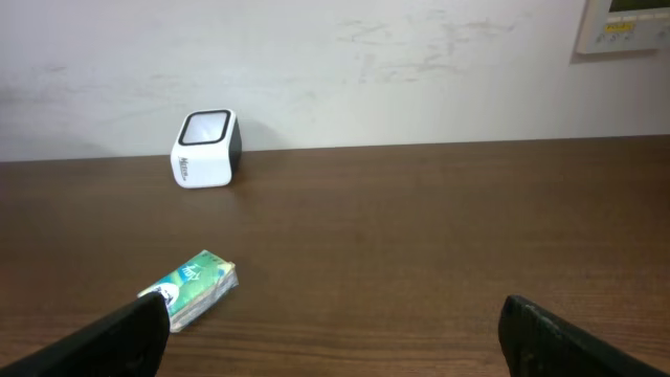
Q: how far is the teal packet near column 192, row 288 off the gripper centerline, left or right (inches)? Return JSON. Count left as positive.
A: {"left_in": 5.0}
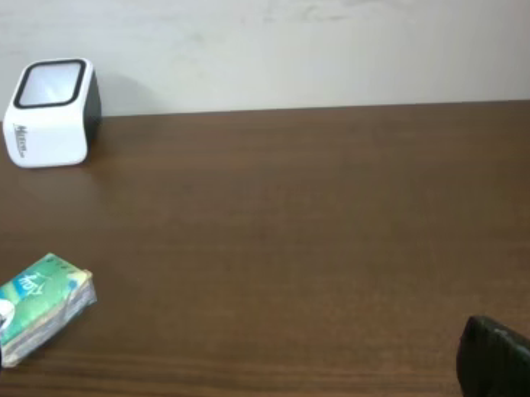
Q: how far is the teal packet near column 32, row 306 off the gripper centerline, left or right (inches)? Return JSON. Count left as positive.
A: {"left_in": 5.0}
